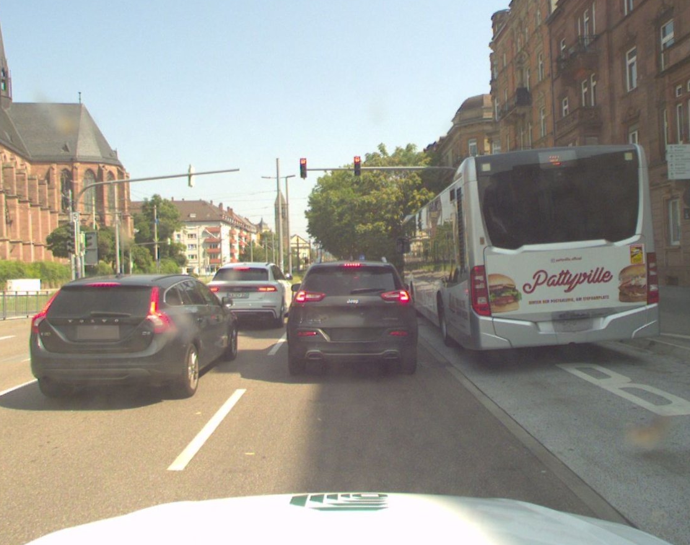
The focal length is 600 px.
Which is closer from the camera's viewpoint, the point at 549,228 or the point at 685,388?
the point at 685,388

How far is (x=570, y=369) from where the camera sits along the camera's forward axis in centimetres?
820

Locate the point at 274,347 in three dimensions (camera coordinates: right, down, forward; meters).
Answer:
(-1.37, 1.41, 11.50)

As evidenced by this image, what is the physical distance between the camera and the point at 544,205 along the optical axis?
8.16 metres

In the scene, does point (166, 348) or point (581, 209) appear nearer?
point (166, 348)

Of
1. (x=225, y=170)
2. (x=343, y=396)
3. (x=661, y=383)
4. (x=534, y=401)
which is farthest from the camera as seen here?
(x=225, y=170)

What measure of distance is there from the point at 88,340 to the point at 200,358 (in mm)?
1618

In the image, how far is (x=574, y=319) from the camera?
8176 millimetres

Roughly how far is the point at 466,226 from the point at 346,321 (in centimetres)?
211

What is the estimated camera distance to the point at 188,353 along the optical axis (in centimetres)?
712

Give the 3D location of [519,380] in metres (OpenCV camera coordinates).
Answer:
(2.25, 1.37, 7.83)

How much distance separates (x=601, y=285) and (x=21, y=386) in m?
7.87

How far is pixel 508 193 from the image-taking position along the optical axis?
8.13 metres

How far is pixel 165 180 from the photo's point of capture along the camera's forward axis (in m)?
26.0

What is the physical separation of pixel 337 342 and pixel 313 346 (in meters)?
0.33

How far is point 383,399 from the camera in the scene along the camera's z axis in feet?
23.2

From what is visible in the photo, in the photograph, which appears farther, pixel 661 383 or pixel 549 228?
pixel 549 228

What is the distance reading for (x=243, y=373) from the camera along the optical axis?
8.76m

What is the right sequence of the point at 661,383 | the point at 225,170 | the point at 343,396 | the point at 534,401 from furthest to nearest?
the point at 225,170 → the point at 343,396 → the point at 661,383 → the point at 534,401

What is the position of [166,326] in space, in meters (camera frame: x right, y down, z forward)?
(-2.01, 0.60, 6.70)

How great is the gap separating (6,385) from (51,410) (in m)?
2.05

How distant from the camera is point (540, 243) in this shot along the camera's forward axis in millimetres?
8141

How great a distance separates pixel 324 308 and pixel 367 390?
1.19 m
